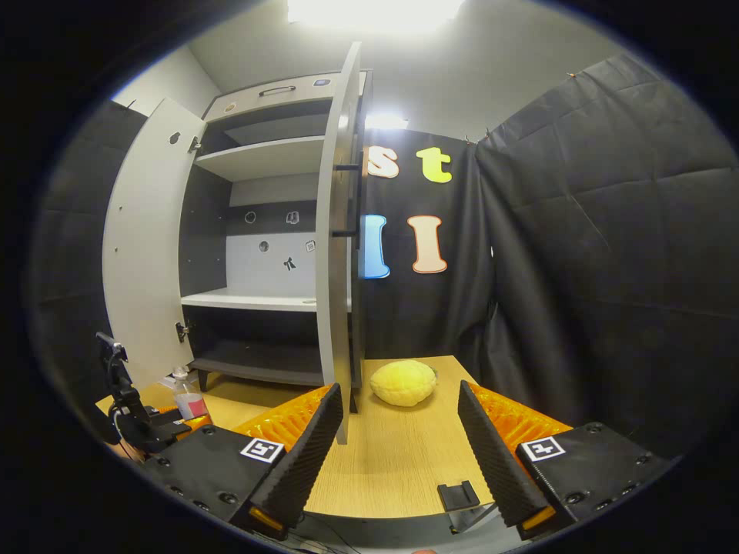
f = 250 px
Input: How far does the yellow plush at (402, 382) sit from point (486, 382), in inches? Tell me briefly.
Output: About 25.4 inches, straight-line.
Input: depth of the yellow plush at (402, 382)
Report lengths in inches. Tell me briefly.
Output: 23.9 inches or so.
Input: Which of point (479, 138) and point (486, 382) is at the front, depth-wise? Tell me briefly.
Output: Point (486, 382) is nearer the lens.
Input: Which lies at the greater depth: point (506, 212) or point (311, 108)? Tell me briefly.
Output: Point (506, 212) lies farther out.
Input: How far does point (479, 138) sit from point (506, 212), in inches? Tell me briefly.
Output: Roughly 27.7 inches.
